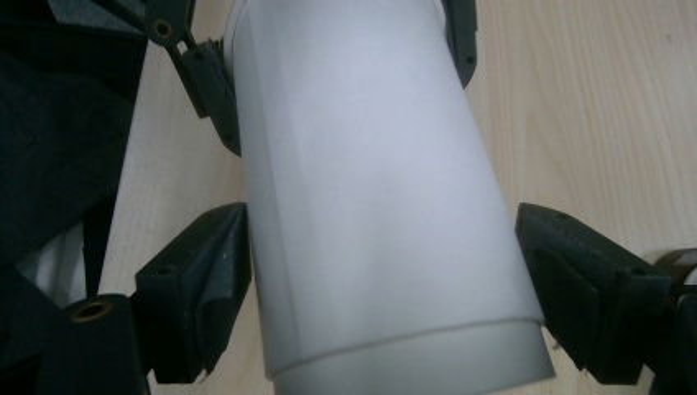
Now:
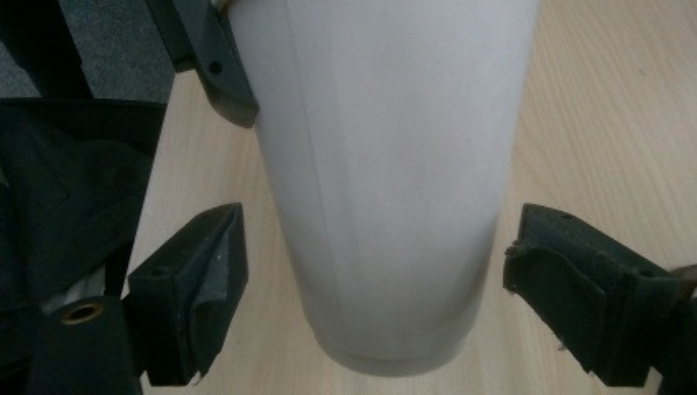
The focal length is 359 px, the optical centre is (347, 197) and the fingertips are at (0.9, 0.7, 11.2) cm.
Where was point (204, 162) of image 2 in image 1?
[192, 118]
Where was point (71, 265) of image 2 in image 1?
[45, 221]
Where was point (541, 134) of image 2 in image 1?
[559, 103]
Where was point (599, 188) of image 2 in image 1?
[609, 166]
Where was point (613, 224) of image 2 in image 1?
[619, 205]
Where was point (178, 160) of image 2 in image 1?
[161, 115]
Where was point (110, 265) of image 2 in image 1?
[88, 220]
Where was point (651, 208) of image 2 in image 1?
[658, 189]
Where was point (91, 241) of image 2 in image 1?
[64, 193]
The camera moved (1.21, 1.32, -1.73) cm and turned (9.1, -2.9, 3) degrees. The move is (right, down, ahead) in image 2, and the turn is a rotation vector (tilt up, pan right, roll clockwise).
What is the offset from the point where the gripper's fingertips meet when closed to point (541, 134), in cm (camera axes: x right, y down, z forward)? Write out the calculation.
Match in image 1: (559, 103)
Lens distortion: small
Without the rotation = (559, 103) rotated by (-9.1, 2.9, -3) degrees = (573, 149)
Parallax in x = 573 - 541 = 32 px
Pixels from centre = 573 - 347 = 226 px
Depth = (focal length * move right - pixels from centre * move ahead) / parallax = (359 * 1.21 - 226 * (-1.73)) / 32 = (434.39 - (-390.98)) / 32 = 825.37 / 32 = 25.8 cm
Right of the camera = (x - centre x) * depth / focal length = (541 - 347) * 25.8 / 359 = 13.9 cm
Down from the camera = (y - centre y) * depth / focal length = (134 - 197) * 25.8 / 359 = -4.5 cm
From the fingertips = (right, down, depth) - fingertips = (13.9, -4.5, 25.8) - (0.9, 0.7, 11.2) = (13.0, -5.2, 14.6) cm
Would closing now pinch that exact spot? no
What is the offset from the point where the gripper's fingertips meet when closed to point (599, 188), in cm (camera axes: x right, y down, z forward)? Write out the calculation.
Match in image 1: (609, 166)
Lens distortion: small
Without the rotation = (609, 166) rotated by (-9.1, 2.9, -3) degrees = (636, 208)
Parallax in x = 636 - 599 = 37 px
Pixels from centre = 636 - 347 = 289 px
Depth = (focal length * move right - pixels from centre * move ahead) / parallax = (359 * 1.21 - 289 * (-1.73)) / 37 = (434.39 - (-499.97)) / 37 = 934.36 / 37 = 25.3 cm
Right of the camera = (x - centre x) * depth / focal length = (599 - 347) * 25.3 / 359 = 17.8 cm
Down from the camera = (y - centre y) * depth / focal length = (188 - 197) * 25.3 / 359 = -0.6 cm
From the fingertips = (right, down, depth) - fingertips = (17.8, -0.6, 25.3) - (0.9, 0.7, 11.2) = (16.9, -1.3, 14.1) cm
Would closing now pinch that exact spot? no
